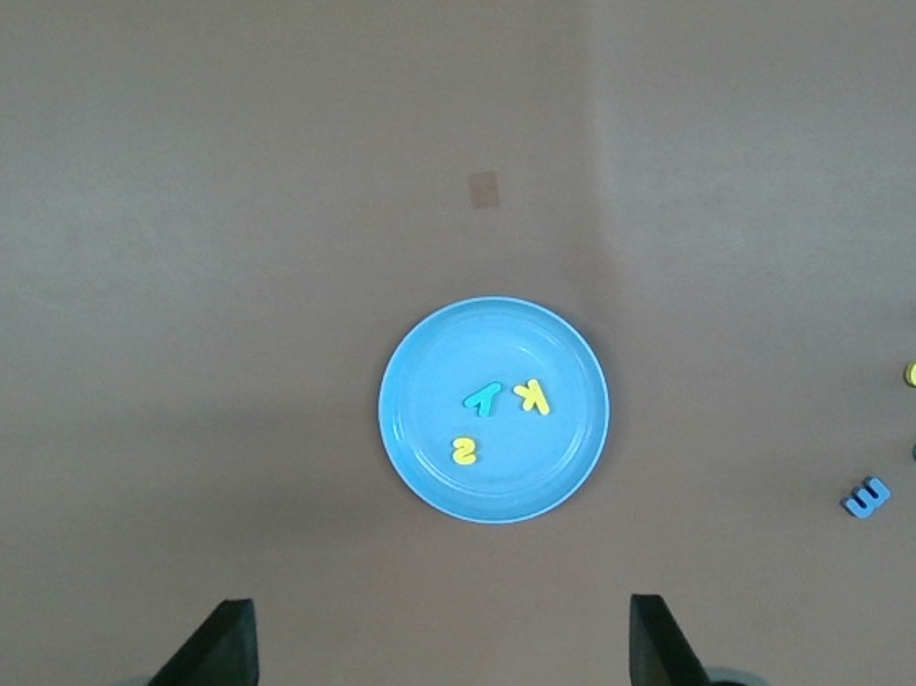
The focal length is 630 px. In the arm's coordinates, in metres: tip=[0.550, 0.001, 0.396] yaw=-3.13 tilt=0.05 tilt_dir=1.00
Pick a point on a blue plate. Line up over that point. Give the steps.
Blue plate: at (493, 391)
Spot straight below the gripper: (487, 382)
Error right in the image ≈ 0.005 m
Error up in the image ≈ -0.008 m
Image right, in the arm's axes = (cos(yaw), sin(yaw)) = (cos(-3.13), sin(-3.13)) = (-1.000, -0.012)
Image up, in the arm's axes = (-sin(yaw), cos(yaw)) = (0.012, -1.000)
Move = error right × image right + error up × image up = 0.005 × (-1.000, -0.012) + (-0.008) × (0.012, -1.000) = (-0.005, 0.008) m
New position = tip + move = (0.550, 0.001) + (-0.005, 0.008) = (0.545, 0.009) m
Distance to move = √((-0.005)² + 0.008²) = 0.009 m
Lined up to begin with (within 0.02 m)? 0.009 < 0.02, so yes
